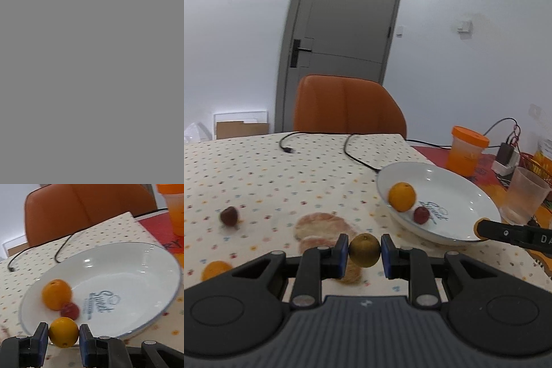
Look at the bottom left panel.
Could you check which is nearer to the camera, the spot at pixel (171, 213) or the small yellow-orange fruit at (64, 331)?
The small yellow-orange fruit at (64, 331), it seems.
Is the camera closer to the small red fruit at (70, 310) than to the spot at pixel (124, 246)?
yes
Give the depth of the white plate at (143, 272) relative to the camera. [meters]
I'd estimate 0.284 meters.
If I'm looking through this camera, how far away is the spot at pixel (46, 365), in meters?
Around 0.210 meters.
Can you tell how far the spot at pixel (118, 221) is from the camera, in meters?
It's 0.536 meters away.
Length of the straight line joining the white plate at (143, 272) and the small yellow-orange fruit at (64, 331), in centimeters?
Roughly 18.2 centimeters.
